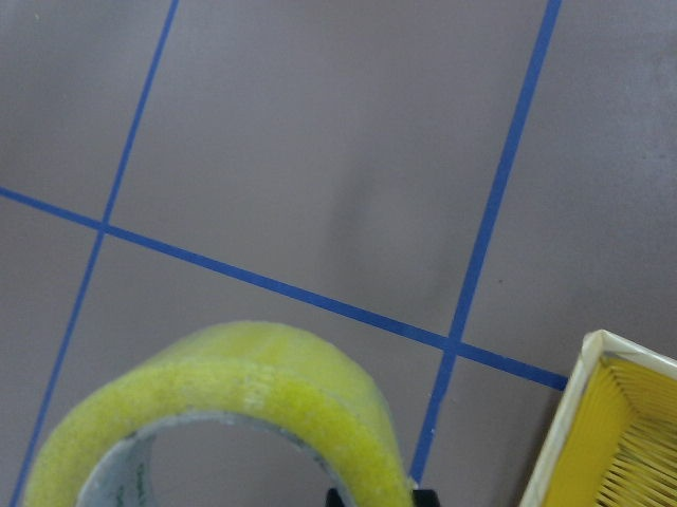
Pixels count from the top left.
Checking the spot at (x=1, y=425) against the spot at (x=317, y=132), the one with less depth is the spot at (x=317, y=132).
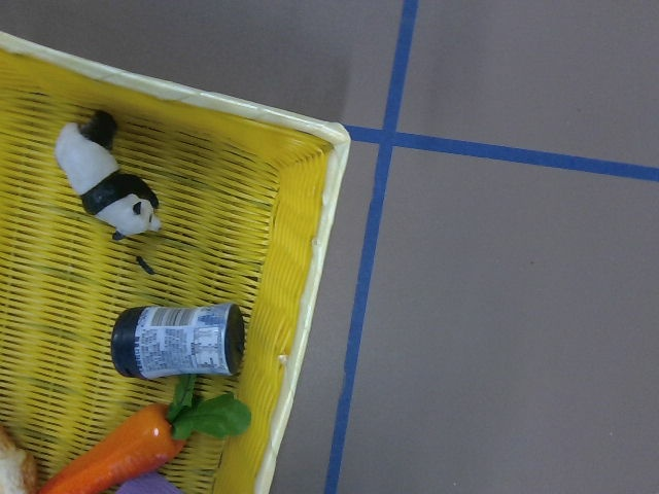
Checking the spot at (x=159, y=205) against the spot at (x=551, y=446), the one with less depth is the spot at (x=159, y=205).
